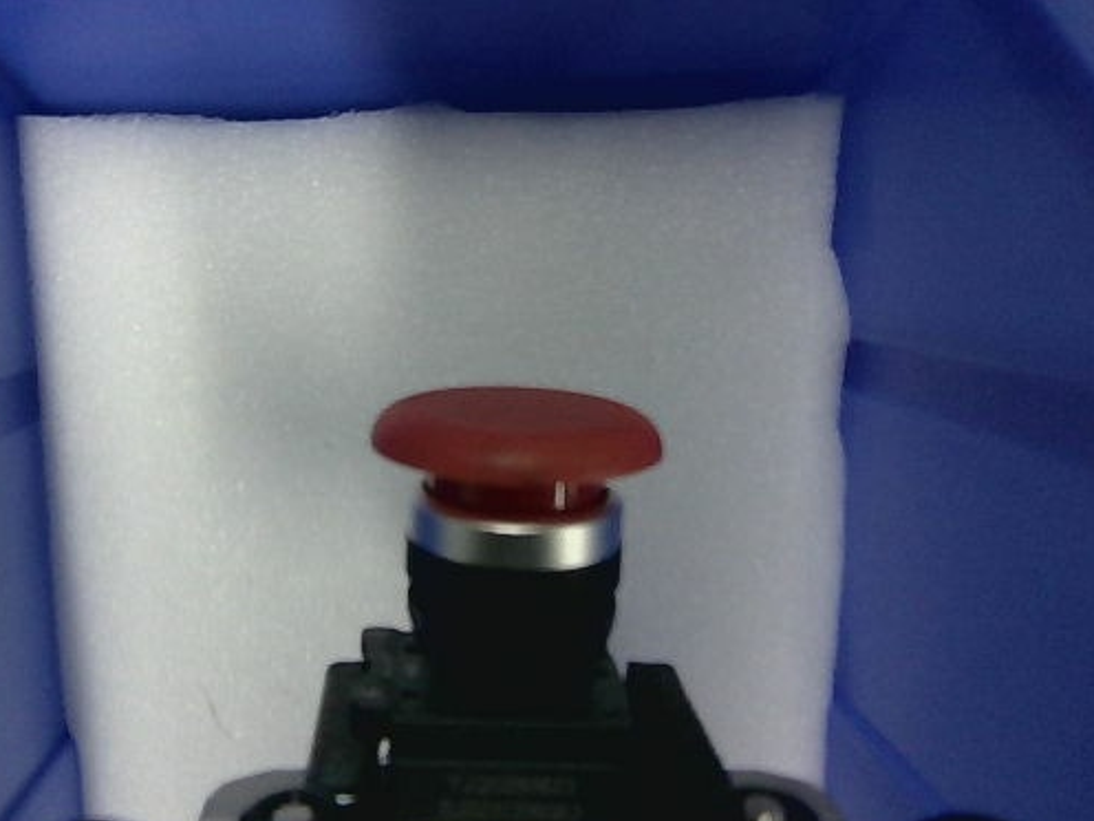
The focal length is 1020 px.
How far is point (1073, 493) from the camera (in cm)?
15.3
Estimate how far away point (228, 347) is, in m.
0.220
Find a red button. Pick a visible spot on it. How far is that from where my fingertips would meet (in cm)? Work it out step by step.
Where the fingertips would meet: at (515, 722), depth ≈ 16.0 cm
Red button: at (501, 451), depth ≈ 13.6 cm
Forward = object depth − fingertip depth = 13.6 − 16.0 = -2.4 cm
Right of the fingertips ≈ -0.4 cm
Down from the fingertips ≈ -4.5 cm
Total distance = √(forward² + right² + down²) = √((-2.4)² + (-0.4)² + (-4.5)²) = 5.1 cm
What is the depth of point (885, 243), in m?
0.202
